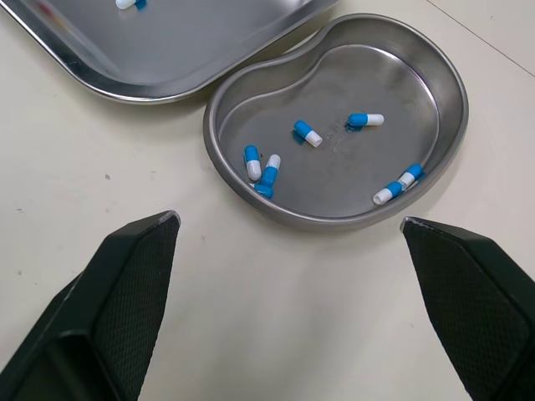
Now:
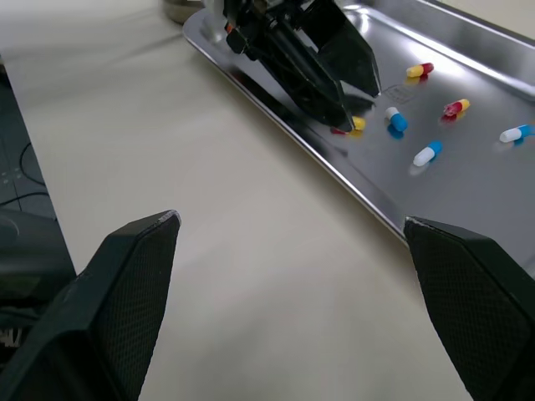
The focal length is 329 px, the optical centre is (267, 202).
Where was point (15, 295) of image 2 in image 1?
out of view
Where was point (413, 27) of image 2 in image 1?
out of view
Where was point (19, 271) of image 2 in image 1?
out of view
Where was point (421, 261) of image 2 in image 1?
on the gripper
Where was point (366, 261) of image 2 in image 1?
[46, 84]
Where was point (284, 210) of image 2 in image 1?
out of view
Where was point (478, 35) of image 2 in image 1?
out of view
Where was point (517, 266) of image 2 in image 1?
on the gripper
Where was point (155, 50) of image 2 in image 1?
out of view
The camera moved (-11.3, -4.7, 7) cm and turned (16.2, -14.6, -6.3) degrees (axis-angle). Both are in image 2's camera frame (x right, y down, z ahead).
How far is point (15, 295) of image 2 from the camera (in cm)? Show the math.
Same point in image 1: out of view, so can't triangulate
Estimated depth ≈ 32.4 cm
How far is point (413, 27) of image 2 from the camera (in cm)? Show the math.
Same point in image 1: out of view, so can't triangulate
Estimated depth ≈ 29.6 cm
